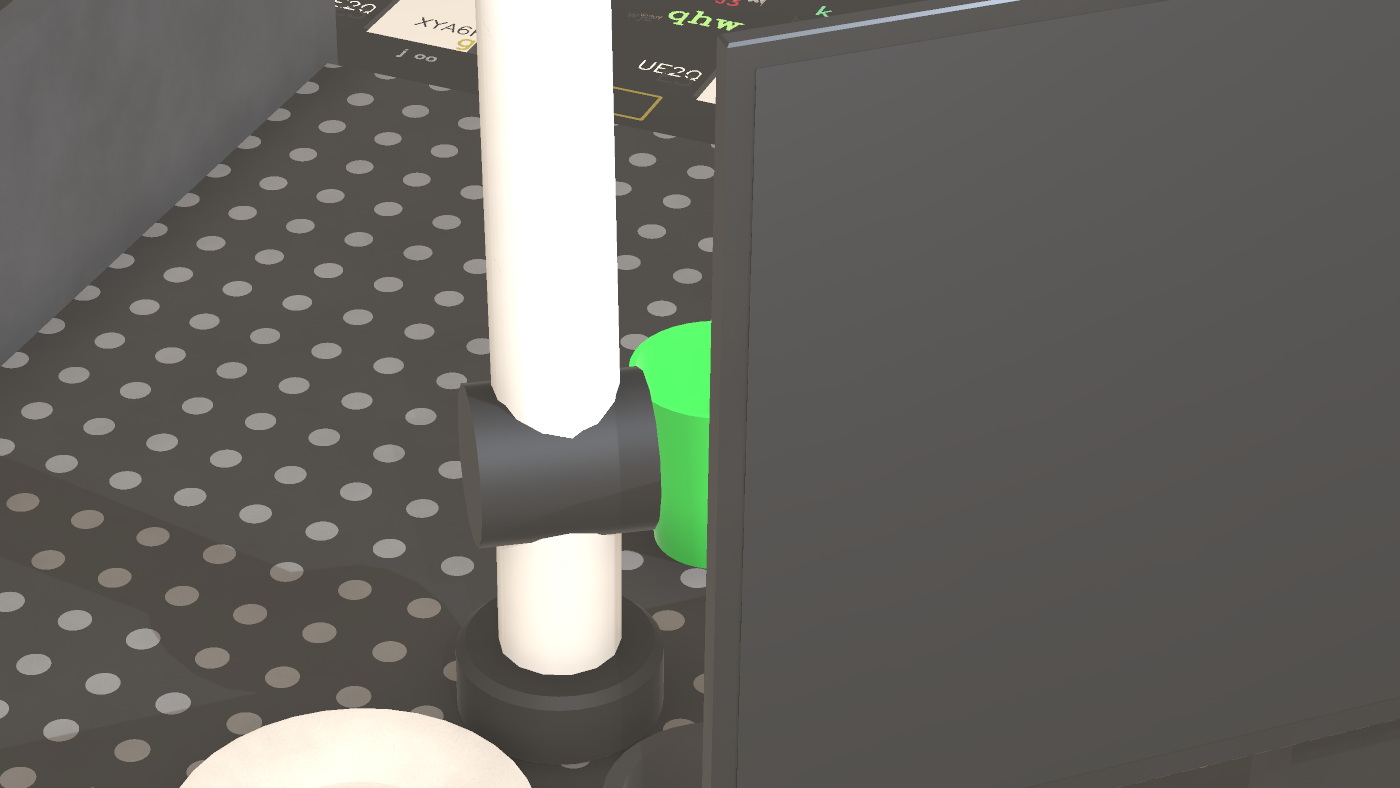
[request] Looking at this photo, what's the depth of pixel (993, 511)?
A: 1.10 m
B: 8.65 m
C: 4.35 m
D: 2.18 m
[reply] A: 1.10 m
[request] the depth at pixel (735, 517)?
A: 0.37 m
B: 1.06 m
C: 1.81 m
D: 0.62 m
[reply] B: 1.06 m
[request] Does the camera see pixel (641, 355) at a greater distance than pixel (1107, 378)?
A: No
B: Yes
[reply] B: Yes
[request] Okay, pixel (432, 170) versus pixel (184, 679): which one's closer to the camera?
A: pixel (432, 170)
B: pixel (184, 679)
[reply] B: pixel (184, 679)
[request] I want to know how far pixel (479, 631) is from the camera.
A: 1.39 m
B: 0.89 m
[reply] A: 1.39 m
